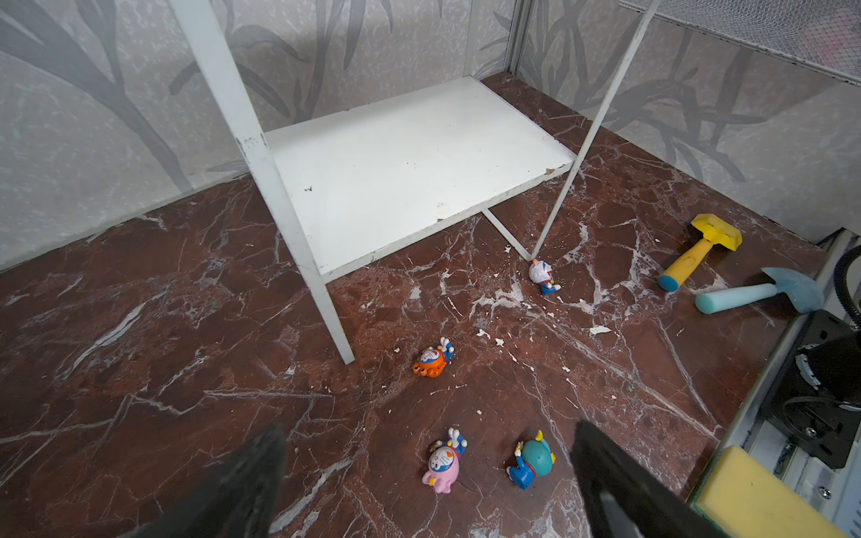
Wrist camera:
Which word, right or left, makes 'the teal figurine located at <533, 454> is not to the ___ of the gripper' true from the camera's view?
a) left
b) right

a) left

Camera's-eye view: which sideways move, right or left, would carry the gripper clear of the teal figurine located at <533, 454>?
a) left
b) right

a) left

